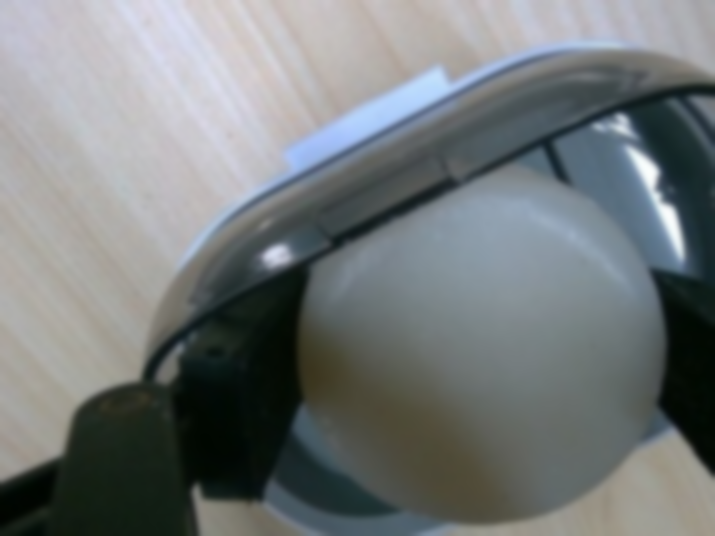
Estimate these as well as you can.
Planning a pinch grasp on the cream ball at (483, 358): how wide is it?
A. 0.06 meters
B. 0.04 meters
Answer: A
